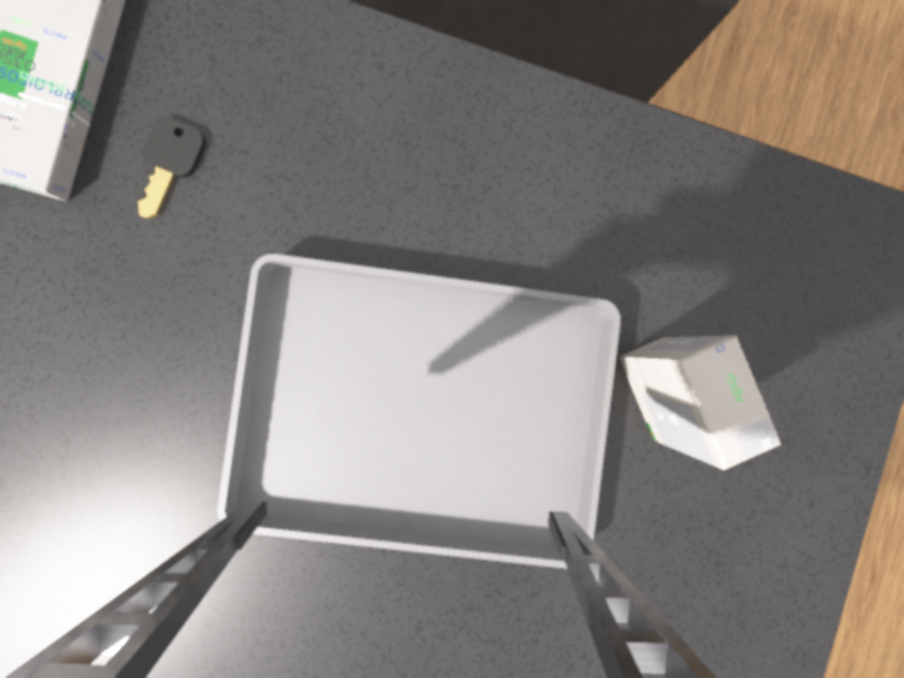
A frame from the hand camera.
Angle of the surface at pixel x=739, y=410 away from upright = 90 degrees
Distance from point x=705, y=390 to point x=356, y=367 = 0.130 meters
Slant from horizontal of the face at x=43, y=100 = 10 degrees
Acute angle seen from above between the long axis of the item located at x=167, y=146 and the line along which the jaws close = 70 degrees
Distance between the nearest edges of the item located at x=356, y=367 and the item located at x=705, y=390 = 0.007 meters
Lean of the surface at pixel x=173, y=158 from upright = 90 degrees
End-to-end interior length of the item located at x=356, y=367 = 0.141 meters
